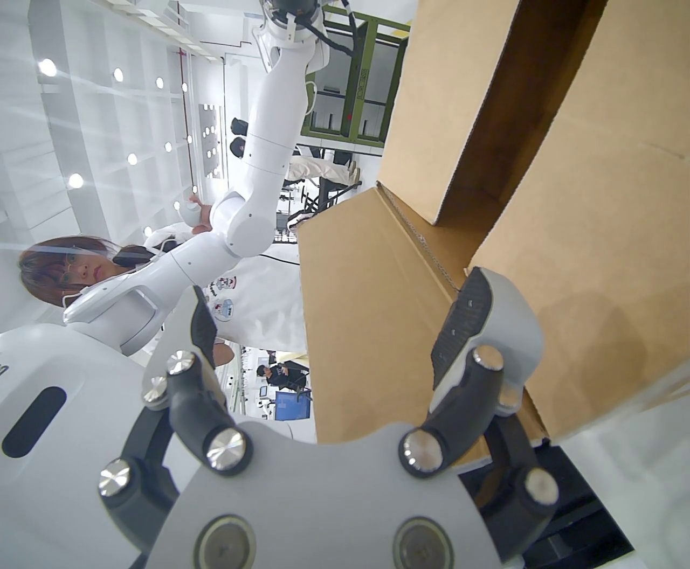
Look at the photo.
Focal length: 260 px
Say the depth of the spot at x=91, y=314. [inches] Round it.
15
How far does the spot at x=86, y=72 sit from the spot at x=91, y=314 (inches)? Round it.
225
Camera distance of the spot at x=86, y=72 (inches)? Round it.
142
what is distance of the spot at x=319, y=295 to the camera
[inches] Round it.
10
